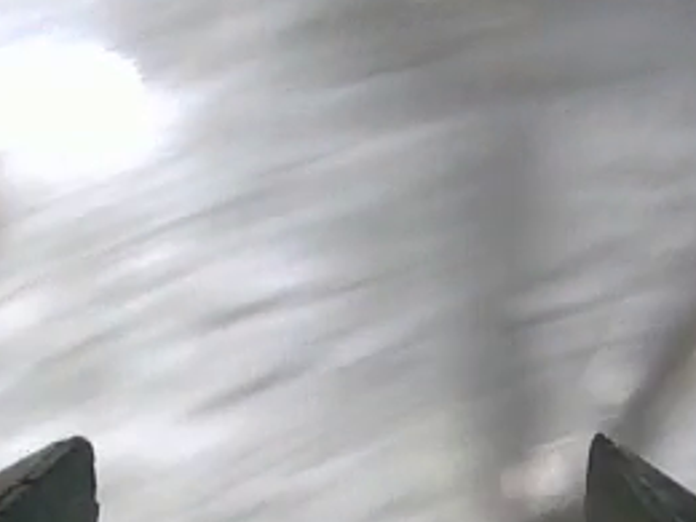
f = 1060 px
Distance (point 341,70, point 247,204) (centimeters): 3.2
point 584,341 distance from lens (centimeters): 22.2
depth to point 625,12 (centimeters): 18.8
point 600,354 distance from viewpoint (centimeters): 22.4
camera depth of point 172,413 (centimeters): 22.9
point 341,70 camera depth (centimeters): 19.3
